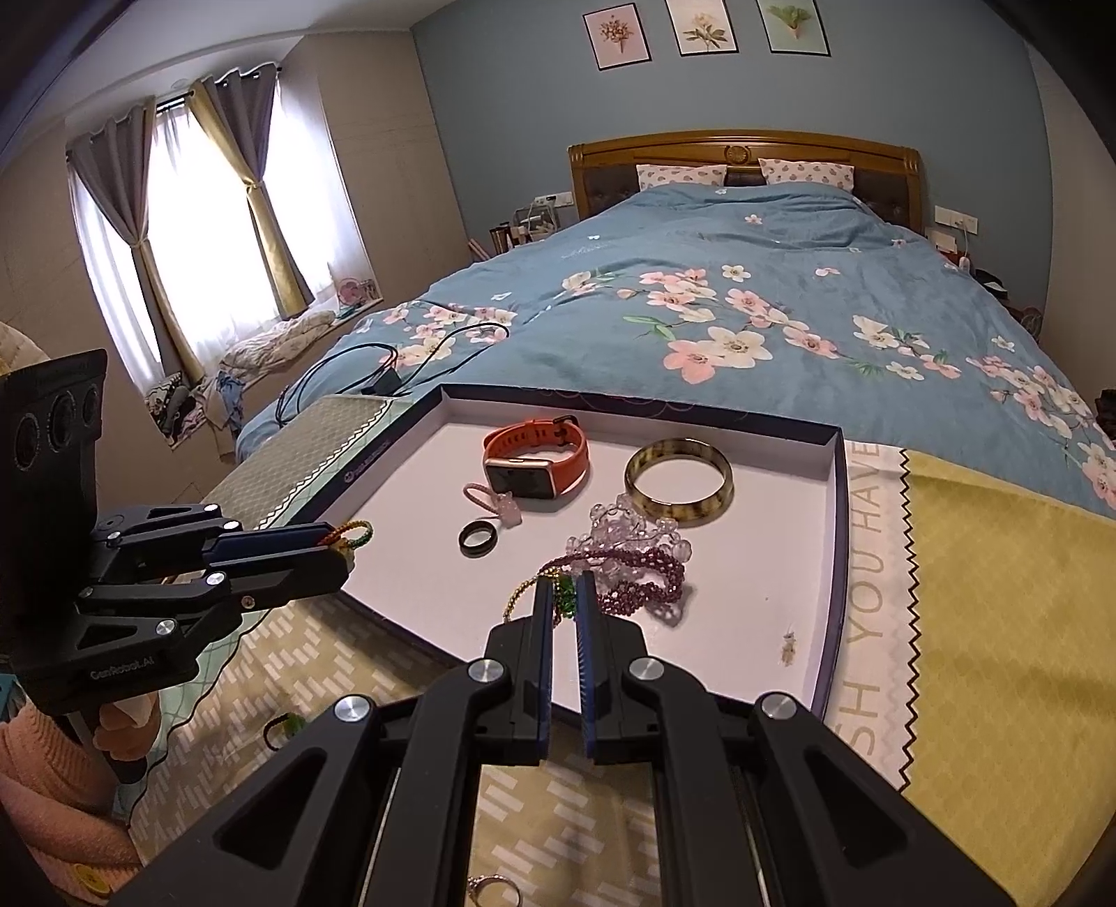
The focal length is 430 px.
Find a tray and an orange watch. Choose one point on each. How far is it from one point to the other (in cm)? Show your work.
Tray: pixel (768, 565), depth ≈ 18.7 cm
Orange watch: pixel (529, 476), depth ≈ 24.5 cm
Offset in the image plane ≈ 12.6 cm
Depth offset = 24.5 − 18.7 = 5.8 cm
Straight-line distance = √(offset in the image plane² + depth offset²) = √(12.6² + 5.8²) = 13.9 cm
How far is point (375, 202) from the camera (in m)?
1.935
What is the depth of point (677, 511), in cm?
21.6
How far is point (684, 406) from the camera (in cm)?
25.1
